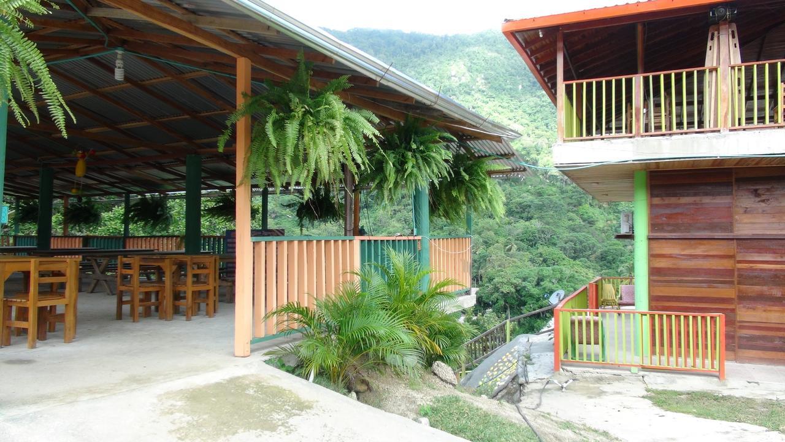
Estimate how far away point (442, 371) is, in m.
5.414
